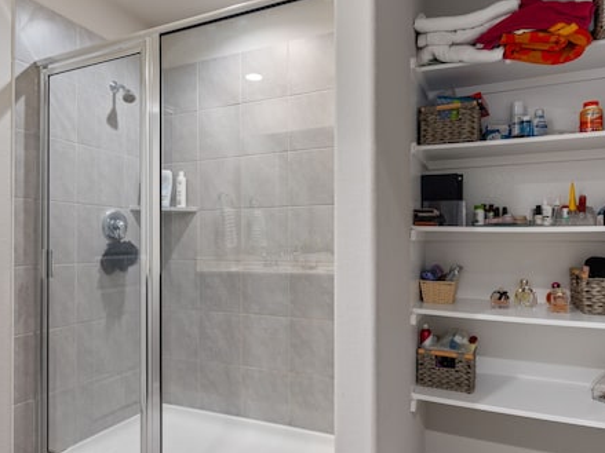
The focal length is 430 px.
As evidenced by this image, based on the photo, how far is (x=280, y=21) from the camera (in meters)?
1.77

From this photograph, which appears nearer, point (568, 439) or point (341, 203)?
point (341, 203)

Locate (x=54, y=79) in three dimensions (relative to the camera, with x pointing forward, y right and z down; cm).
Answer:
(205, -116, -69)

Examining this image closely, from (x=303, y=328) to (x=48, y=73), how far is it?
1741mm

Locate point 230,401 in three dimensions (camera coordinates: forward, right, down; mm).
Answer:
(2381, -404, 989)

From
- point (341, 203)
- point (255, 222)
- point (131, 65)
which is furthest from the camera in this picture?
point (255, 222)

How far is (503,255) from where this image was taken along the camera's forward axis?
192cm

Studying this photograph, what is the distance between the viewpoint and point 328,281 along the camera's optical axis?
2.19 meters

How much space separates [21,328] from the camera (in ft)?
6.31

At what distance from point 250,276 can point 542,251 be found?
55.5 inches

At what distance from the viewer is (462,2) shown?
205cm

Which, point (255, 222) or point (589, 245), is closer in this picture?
point (589, 245)

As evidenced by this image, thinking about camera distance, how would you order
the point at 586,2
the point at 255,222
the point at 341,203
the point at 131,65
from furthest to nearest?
the point at 255,222 > the point at 131,65 > the point at 586,2 > the point at 341,203

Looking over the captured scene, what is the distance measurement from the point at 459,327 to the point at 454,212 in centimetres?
58

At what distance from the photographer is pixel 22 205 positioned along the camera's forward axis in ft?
6.46

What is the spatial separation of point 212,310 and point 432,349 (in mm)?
1185

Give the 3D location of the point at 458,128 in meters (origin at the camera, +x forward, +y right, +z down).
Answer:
(1.75, 0.63, -0.39)

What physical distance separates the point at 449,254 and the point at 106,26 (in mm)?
2190

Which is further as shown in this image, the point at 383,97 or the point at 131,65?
the point at 131,65

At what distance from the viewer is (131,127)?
1.90 m

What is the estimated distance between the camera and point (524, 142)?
1.63 meters

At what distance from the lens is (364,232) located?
1.21 metres

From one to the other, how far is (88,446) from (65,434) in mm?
136
